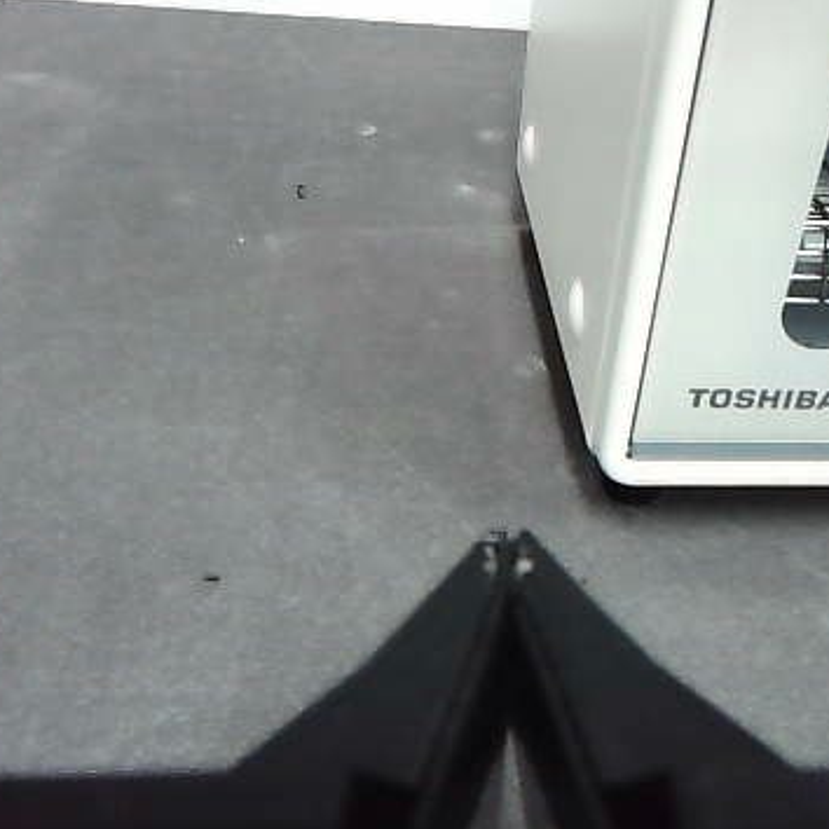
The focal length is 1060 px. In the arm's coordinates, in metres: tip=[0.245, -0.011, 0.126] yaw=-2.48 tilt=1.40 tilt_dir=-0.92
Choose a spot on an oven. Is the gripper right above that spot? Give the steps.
Oven: pixel (825, 106)
Where the gripper would land: below the image
Offset right in the image ≈ 0.067 m
Offset up in the image ≈ 0.137 m
Image right, in the arm's axes = (cos(yaw), sin(yaw)) = (cos(-2.48), sin(-2.48)) = (-0.789, -0.614)
Image up, in the arm's axes = (-sin(yaw), cos(yaw)) = (0.614, -0.789)
Move = offset right · image right + offset up · image up = 0.067 · (-0.789, -0.614) + 0.137 · (0.614, -0.789) = (0.031, -0.149) m
New position = tip + move = (0.245, -0.011) + (0.031, -0.149) = (0.276, -0.160) m
Distance to move = √(0.031² + (-0.149)²) = 0.152 m
Lined up (within 0.02 m)? 0.152 ≥ 0.02, so no
